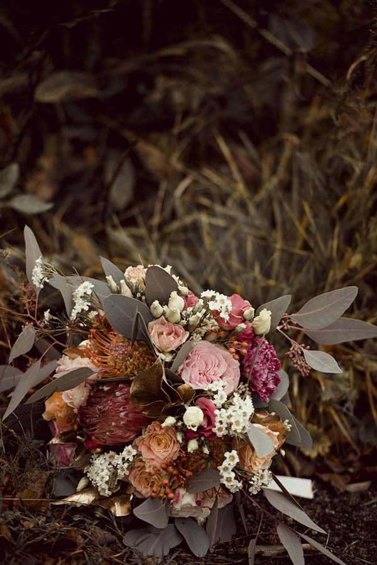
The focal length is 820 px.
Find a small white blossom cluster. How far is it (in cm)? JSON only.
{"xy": [109, 469], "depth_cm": 93.3}
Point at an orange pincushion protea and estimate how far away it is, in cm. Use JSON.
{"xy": [117, 353], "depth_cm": 96.0}
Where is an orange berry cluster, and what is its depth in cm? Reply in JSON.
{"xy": [169, 478], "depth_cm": 93.2}
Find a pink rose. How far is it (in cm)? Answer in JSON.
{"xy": [210, 367], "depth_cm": 92.7}
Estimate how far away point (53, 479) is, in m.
0.954
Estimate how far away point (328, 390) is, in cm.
124.3
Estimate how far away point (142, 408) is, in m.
0.918
